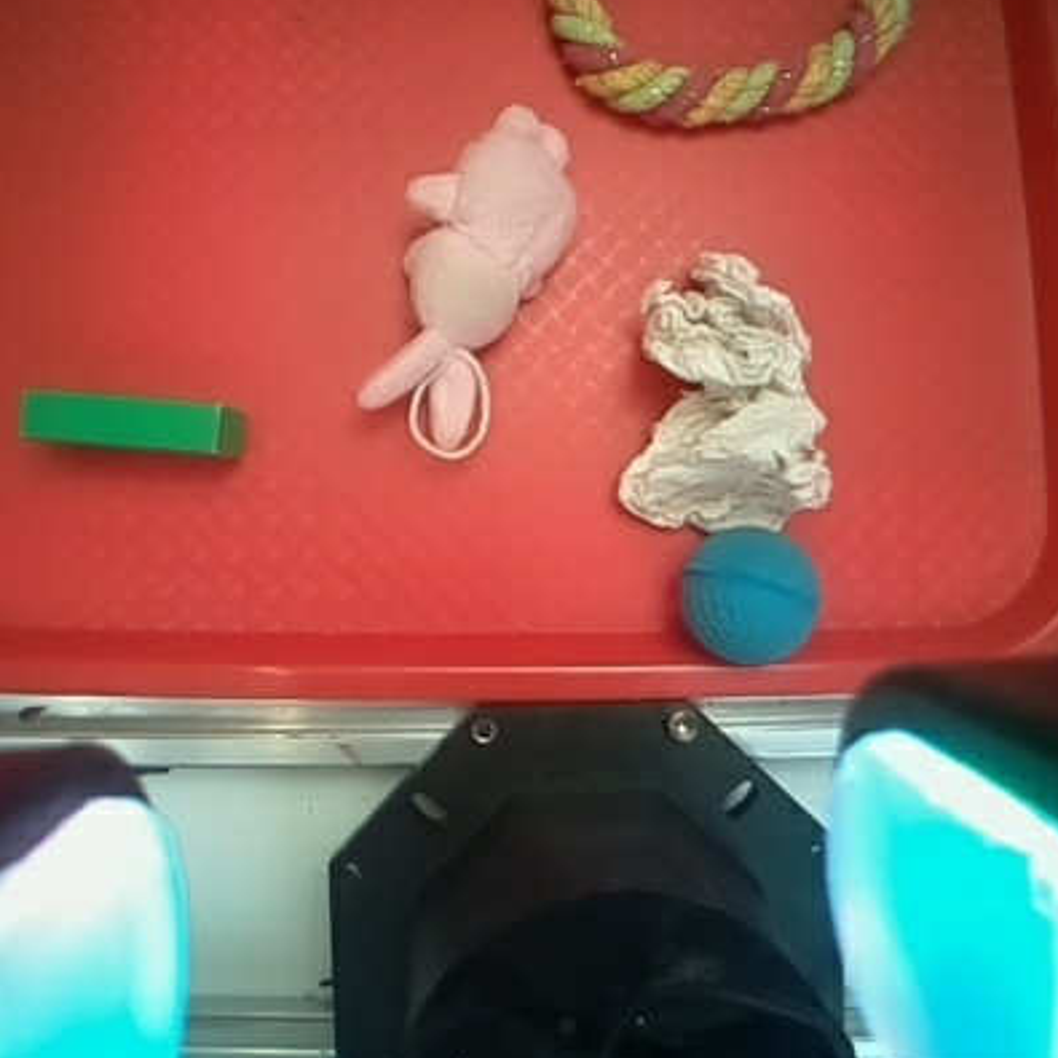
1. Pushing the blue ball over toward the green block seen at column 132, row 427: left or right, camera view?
left
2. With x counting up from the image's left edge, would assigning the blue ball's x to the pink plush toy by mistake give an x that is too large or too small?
too large
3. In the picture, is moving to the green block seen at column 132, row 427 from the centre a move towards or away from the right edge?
away from
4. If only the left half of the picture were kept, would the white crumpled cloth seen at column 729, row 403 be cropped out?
yes
